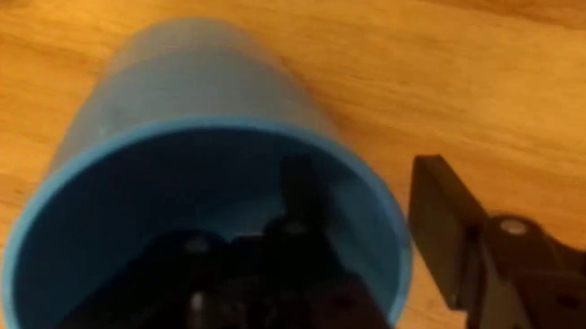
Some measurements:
- For the spot at pixel [414, 187] and the spot at pixel [59, 63], which is farther from the camera?
(A) the spot at pixel [59, 63]
(B) the spot at pixel [414, 187]
- A
- Is distance camera to the spot at pixel [306, 60] smaller than 9.8 centimetres?
(A) Yes
(B) No
- B
- Find out if the spot at pixel [458, 145] is farther than 9.1 centimetres from the camera
(A) Yes
(B) No
- A
- How far does the spot at pixel [477, 136] lie from the point of view of this shot?
(A) 88 centimetres
(B) 41 centimetres
(C) 20 centimetres
(D) 9 centimetres
- C
